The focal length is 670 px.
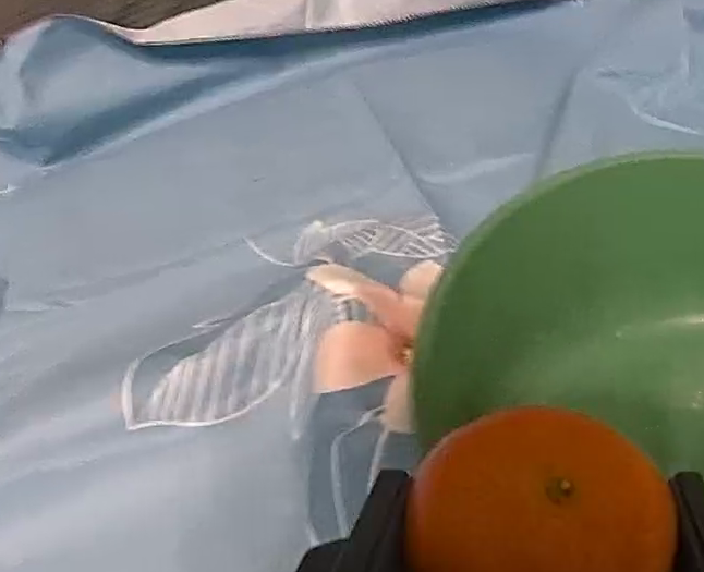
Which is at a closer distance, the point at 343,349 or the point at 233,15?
the point at 343,349

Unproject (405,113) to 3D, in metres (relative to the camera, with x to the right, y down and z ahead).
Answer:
(0.030, -0.106, 0.402)

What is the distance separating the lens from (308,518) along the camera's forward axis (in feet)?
0.745

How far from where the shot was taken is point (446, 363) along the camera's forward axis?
182mm

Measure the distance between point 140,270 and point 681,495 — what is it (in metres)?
0.299

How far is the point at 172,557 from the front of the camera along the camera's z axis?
0.226 meters

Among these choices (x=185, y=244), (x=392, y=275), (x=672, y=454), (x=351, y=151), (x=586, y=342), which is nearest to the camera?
(x=672, y=454)

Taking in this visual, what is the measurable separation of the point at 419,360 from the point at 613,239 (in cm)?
10.4

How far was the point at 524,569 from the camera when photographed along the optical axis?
82 mm

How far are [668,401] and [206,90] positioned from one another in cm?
38.6

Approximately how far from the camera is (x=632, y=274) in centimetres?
23.8

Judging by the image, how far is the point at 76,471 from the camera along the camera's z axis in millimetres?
241

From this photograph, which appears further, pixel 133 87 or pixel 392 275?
pixel 133 87

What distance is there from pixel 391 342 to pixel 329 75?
27.7 centimetres

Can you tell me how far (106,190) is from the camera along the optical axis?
1.342 feet

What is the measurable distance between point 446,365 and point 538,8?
39.6 centimetres

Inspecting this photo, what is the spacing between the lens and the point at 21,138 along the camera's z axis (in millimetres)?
431

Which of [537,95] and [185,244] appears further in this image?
[537,95]

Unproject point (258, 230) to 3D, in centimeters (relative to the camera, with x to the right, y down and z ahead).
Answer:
(-4.9, -2.9, 34.5)

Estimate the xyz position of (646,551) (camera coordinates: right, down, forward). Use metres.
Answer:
(0.040, 0.038, 0.082)

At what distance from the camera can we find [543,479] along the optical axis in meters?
0.088

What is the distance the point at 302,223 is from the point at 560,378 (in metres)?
0.163

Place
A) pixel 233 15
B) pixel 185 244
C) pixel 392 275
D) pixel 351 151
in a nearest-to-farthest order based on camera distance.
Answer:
pixel 392 275 < pixel 185 244 < pixel 351 151 < pixel 233 15
